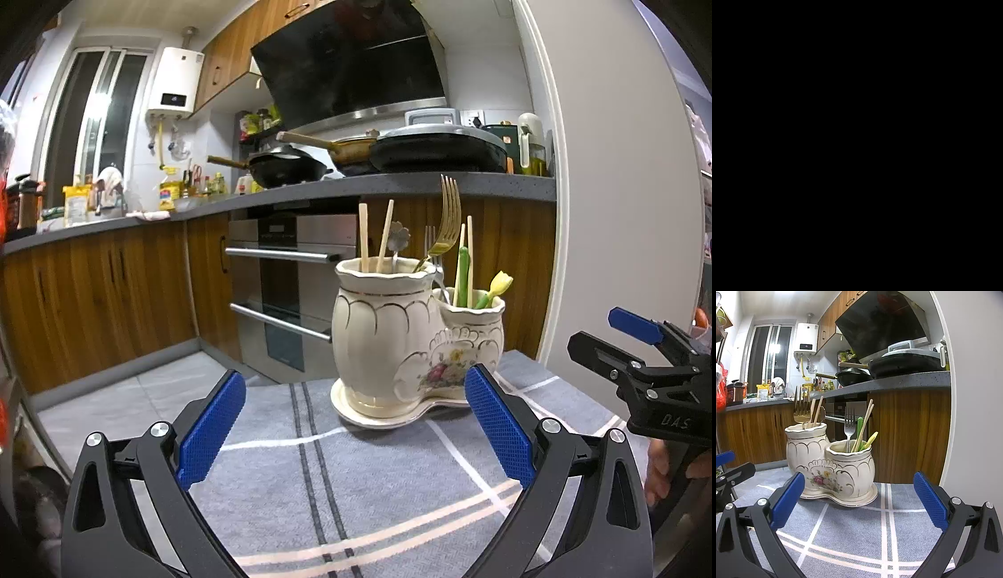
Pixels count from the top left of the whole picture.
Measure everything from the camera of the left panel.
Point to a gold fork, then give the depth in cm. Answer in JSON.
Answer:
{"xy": [448, 218], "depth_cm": 17.9}

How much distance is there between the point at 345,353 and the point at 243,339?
0.975m

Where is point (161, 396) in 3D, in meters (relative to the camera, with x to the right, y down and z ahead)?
(-0.886, 0.465, 0.950)

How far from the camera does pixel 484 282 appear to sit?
0.501 metres

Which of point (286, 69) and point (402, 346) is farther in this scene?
point (286, 69)

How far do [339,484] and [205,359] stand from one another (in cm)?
141.3

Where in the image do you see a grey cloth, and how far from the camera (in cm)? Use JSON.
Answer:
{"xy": [357, 480], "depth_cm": 18.3}

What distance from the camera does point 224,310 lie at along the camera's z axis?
1110mm

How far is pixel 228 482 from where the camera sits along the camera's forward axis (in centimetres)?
16.3

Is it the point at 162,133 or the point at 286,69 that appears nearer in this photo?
the point at 286,69

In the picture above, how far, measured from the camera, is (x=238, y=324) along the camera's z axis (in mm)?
1055

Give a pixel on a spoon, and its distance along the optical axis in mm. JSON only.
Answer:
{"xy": [397, 238], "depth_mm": 263}

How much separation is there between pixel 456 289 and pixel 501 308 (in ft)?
0.221

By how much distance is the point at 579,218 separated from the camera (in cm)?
28.9

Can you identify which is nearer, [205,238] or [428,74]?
[428,74]

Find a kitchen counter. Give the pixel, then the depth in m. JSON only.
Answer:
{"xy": [312, 191], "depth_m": 0.660}

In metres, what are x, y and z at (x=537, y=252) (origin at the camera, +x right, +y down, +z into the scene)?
(0.336, -0.076, 0.428)

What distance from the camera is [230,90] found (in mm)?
1162

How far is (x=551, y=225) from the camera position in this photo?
39.9 centimetres

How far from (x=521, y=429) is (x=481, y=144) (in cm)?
54.3

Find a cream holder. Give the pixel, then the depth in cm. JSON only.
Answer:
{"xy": [379, 338], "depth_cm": 20.4}

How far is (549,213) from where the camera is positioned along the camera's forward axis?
39.6 cm
